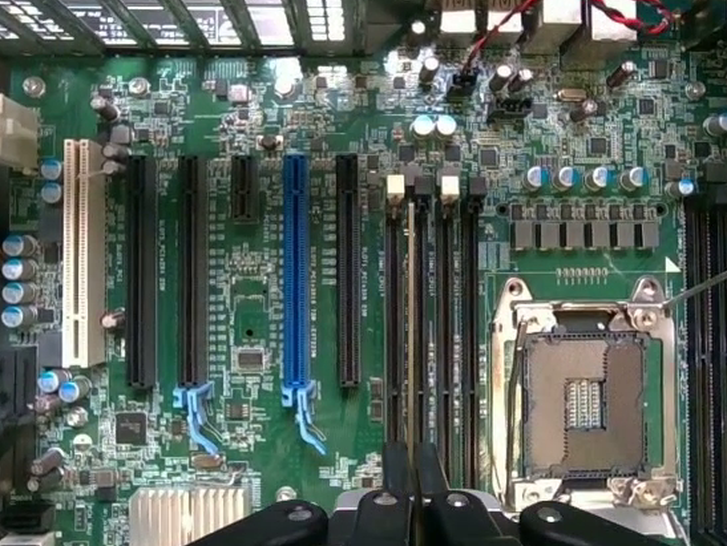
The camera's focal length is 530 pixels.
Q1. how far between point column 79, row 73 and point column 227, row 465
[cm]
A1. 17.0

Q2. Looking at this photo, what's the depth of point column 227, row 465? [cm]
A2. 21.1

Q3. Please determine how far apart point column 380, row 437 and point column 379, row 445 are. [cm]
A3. 0.3

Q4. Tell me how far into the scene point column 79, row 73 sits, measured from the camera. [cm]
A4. 21.1

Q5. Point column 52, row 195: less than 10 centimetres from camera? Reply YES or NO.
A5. NO

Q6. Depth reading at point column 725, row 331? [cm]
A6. 21.0

